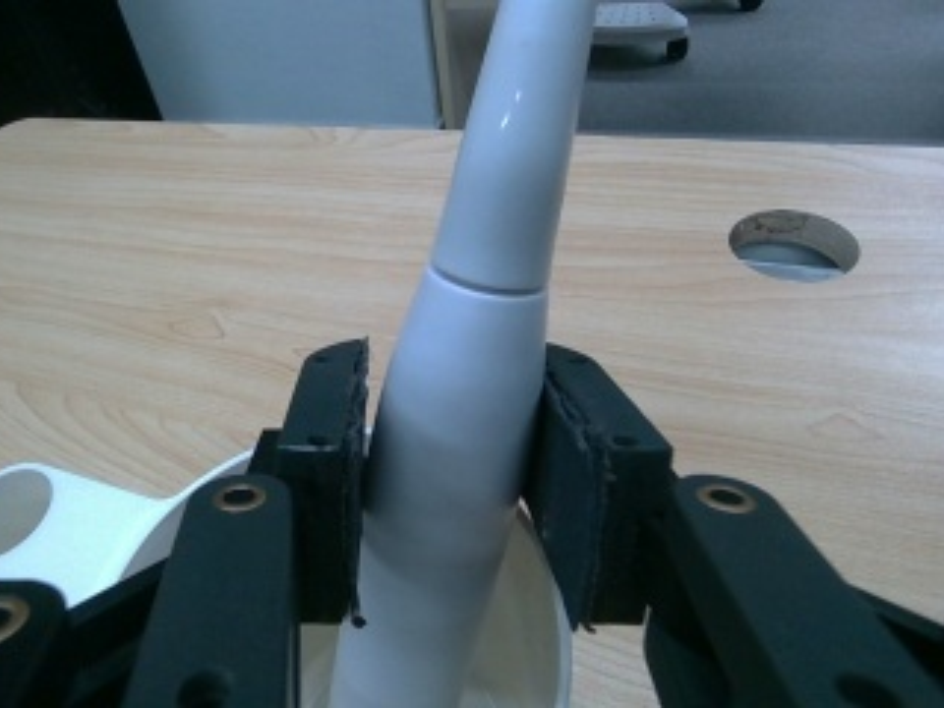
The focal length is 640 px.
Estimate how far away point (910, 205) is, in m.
0.28
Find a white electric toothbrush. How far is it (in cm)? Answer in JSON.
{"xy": [458, 396], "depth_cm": 8.5}
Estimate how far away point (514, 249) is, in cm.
8.1
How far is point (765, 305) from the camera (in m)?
0.25
